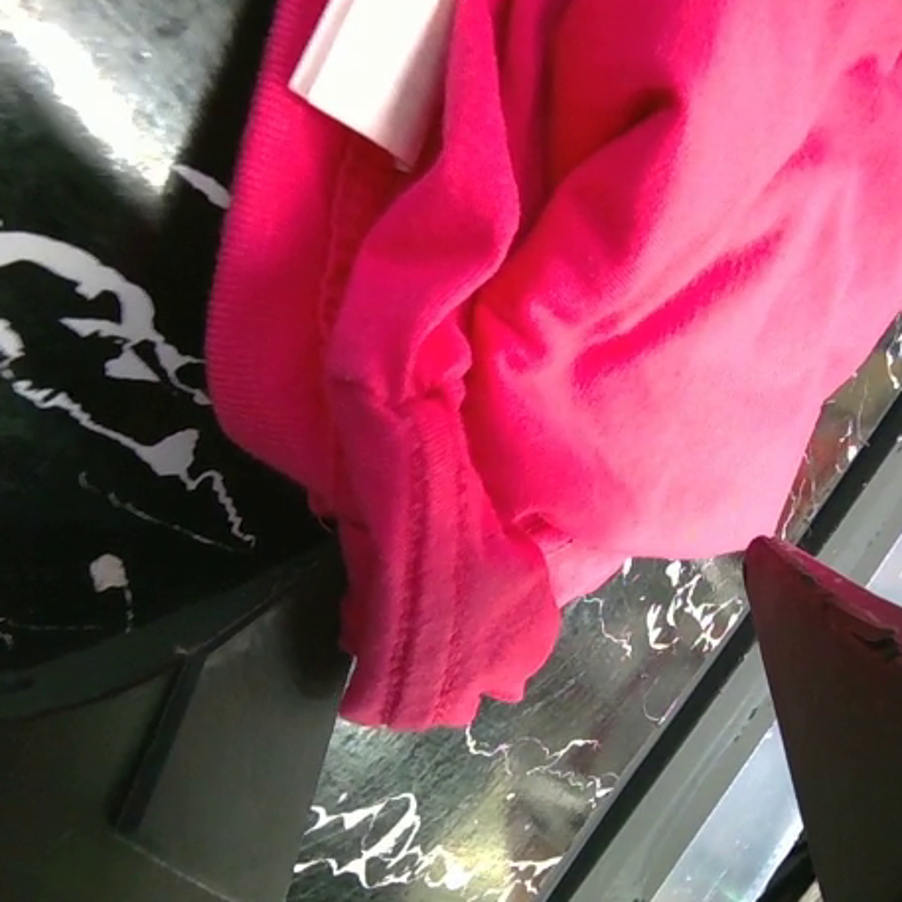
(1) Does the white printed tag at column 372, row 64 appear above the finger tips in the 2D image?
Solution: Yes.
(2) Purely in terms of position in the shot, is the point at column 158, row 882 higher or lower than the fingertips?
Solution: Lower.
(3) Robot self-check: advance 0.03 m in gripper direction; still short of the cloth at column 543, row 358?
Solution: no
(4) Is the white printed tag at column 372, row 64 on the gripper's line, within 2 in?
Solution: no
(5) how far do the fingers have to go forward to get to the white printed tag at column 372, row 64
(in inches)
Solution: About 0.7 in.
